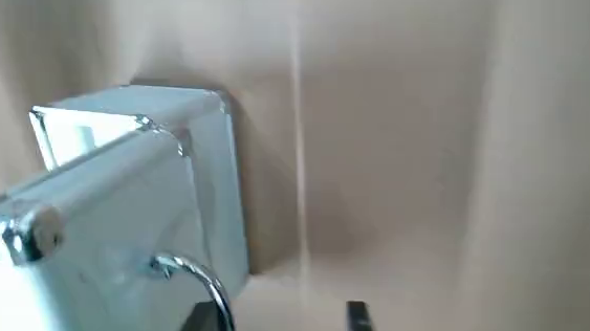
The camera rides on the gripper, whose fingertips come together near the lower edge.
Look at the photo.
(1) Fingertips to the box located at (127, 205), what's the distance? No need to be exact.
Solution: approx 16 cm
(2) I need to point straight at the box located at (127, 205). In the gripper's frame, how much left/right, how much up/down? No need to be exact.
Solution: left 11 cm, then up 2 cm
